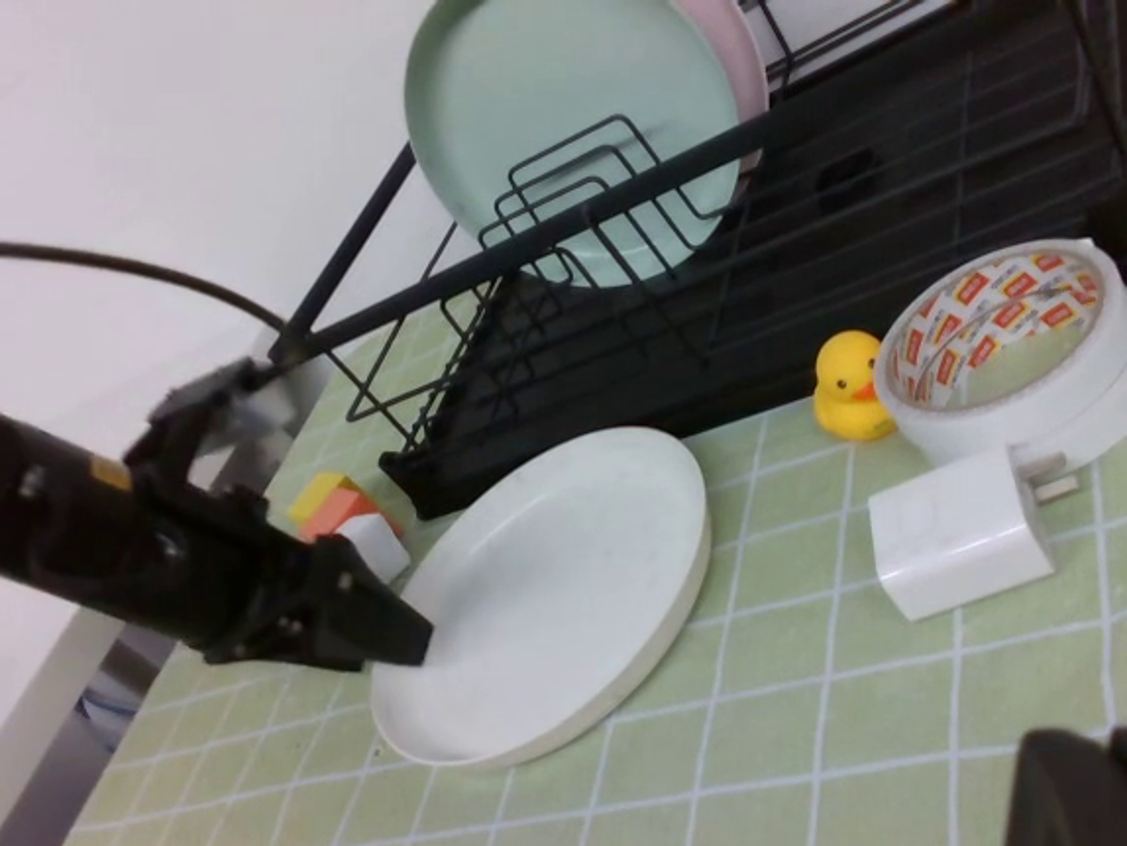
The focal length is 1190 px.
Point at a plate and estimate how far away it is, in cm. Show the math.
Pixel: (558, 591)
Endpoints: (399, 751), (694, 457)
Span in pixels = sqrt((694 - 399)^2 + (751 - 457)^2) = 416 px
True span: about 18.6 cm
Depth = focal length * true span / span in pixels = 1190 * 18.6 / 416 = 53.2 cm
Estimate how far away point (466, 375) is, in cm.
69.7
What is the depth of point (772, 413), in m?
0.540
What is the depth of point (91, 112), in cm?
86.9
